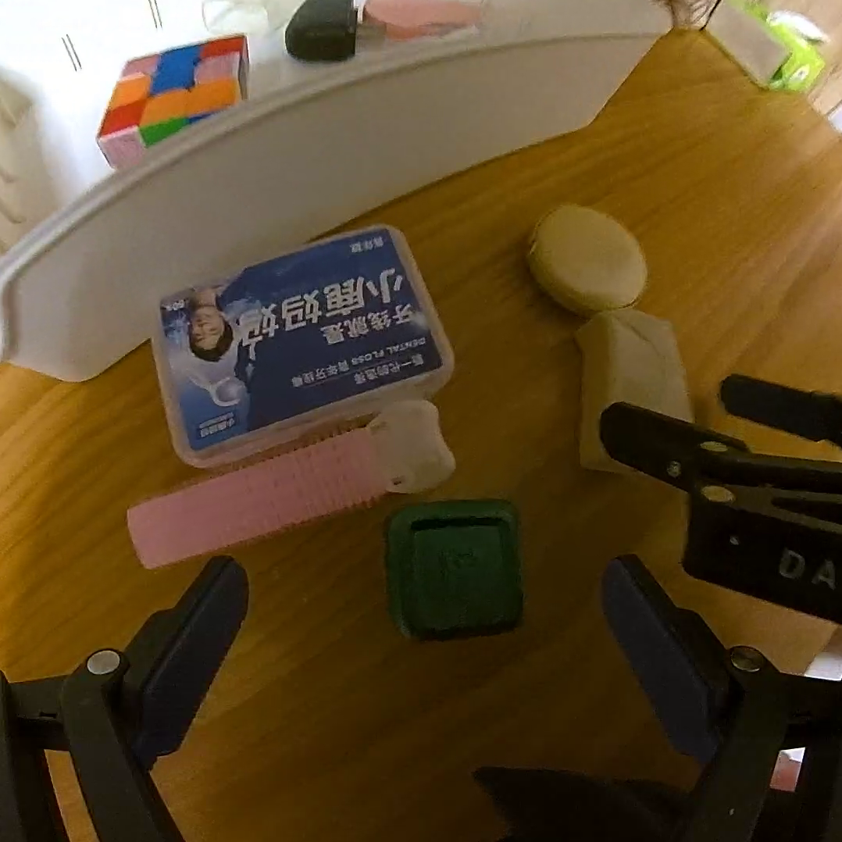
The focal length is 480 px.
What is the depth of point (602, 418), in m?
0.148
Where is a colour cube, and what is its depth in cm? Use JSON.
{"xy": [177, 98], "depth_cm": 12.5}
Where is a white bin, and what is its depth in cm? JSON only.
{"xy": [279, 165], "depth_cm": 12.0}
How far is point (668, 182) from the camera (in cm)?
22.0
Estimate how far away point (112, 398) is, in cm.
15.6
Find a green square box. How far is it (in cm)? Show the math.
Position in the image: (454, 571)
Edges: (385, 574), (522, 566)
Size in pixels = sqrt((522 - 385)**2 + (574 - 566)**2) = 137 px
Actual size ~ 3.7 cm
Distance from the camera = focal length * actual size / size in pixels = 480 * 3.7 / 137 = 13.0 cm
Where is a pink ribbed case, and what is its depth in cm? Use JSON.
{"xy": [270, 504], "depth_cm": 13.5}
